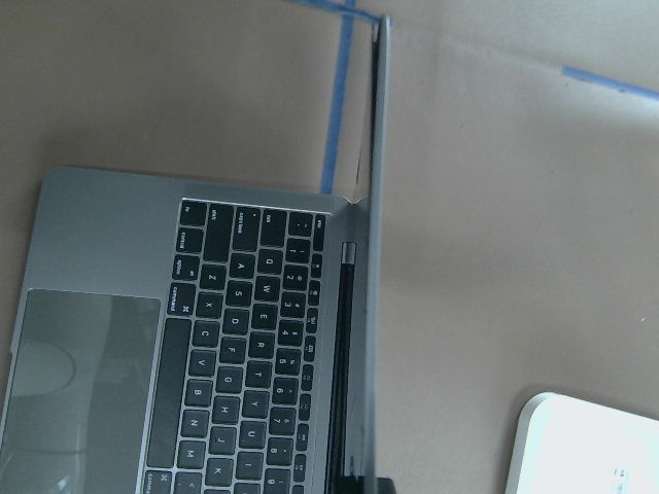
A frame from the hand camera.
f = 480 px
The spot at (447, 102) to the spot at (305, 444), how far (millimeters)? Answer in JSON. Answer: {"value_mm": 299}
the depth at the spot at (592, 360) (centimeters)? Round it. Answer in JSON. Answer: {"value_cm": 41}
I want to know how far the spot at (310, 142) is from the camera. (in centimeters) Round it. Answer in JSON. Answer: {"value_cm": 38}
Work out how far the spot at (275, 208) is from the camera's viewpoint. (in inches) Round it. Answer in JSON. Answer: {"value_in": 14}
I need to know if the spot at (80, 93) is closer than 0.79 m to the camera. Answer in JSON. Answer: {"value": true}
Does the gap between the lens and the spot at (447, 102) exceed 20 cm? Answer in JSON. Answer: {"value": true}
